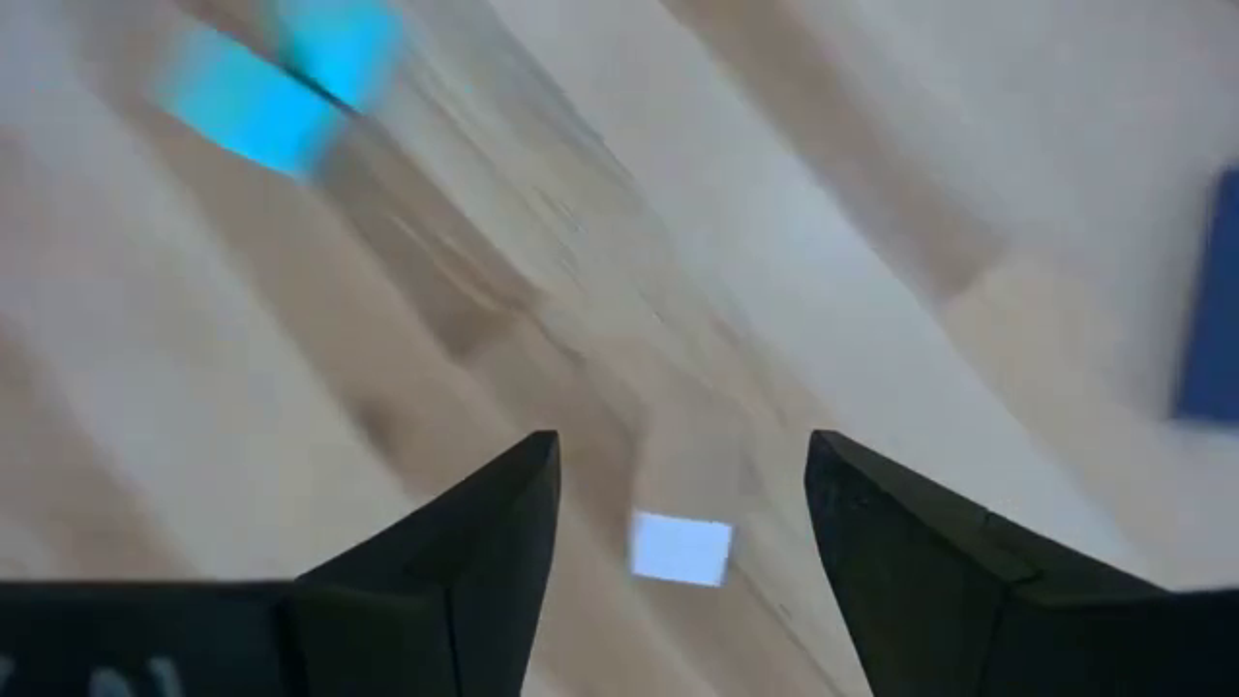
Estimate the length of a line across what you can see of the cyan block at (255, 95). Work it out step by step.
Real size ≈ 3.1 cm
Edge pixels: (223, 146), (274, 66)
Apparent size = √((274 - 223)² + (146 - 66)²) = 95 px
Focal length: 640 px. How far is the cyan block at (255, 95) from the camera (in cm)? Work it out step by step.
Distance = focal length × real size / apparent size = 640 × 3.1 / 95 = 20.9 cm
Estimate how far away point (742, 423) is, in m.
0.198
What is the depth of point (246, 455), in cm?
22.4
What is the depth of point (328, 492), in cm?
22.0
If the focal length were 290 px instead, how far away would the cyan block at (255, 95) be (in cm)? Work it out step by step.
Distance = focal length × real size / apparent size = 290 × 3.1 / 95 = 9.5 cm
